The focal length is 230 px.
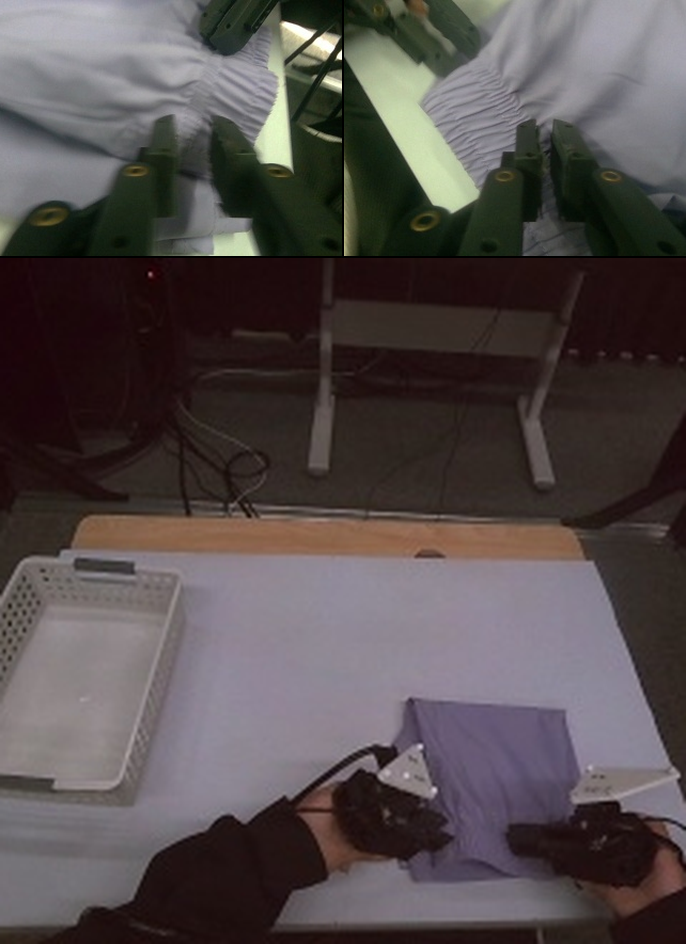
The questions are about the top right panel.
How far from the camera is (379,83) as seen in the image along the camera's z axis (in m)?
0.22

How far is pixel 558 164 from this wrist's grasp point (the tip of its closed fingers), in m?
0.03

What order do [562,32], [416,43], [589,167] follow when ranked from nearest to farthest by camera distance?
[589,167] → [416,43] → [562,32]

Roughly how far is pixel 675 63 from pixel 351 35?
32.2 cm

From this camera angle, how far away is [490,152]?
136 mm

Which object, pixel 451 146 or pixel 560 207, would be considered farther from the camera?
pixel 451 146

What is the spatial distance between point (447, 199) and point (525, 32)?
11.9 cm

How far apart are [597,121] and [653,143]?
3.1 centimetres

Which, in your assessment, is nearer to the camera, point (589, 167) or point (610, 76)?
point (589, 167)

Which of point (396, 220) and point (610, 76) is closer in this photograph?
point (610, 76)

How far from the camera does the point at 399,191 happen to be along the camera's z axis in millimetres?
192

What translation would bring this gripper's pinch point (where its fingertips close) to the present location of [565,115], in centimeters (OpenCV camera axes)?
(1.8, -1.3, 2.3)

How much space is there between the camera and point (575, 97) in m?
0.14

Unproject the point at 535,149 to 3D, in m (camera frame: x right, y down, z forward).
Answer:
(0.008, 0.008, 0.084)

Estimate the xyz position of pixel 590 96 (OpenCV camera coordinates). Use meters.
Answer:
(0.043, -0.018, 0.131)

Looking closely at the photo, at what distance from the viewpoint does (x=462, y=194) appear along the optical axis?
0.463ft

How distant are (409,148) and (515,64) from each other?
99mm

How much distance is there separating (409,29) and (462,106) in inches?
2.00

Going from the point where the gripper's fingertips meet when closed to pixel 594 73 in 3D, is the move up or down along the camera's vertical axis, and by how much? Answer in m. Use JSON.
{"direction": "up", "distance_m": 0.039}

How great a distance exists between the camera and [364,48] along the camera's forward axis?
0.25 m

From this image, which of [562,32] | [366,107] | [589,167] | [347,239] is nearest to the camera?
[589,167]

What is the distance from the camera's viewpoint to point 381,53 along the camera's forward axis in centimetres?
23.8

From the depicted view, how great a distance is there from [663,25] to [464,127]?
0.13 metres

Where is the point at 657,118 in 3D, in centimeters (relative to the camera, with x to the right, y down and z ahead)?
(7.2, -0.5, 11.4)

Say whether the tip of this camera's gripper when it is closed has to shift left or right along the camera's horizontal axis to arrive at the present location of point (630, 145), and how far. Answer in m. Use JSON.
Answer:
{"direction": "right", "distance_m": 0.049}

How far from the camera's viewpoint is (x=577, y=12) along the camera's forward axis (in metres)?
0.15

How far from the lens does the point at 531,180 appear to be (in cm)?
7.8
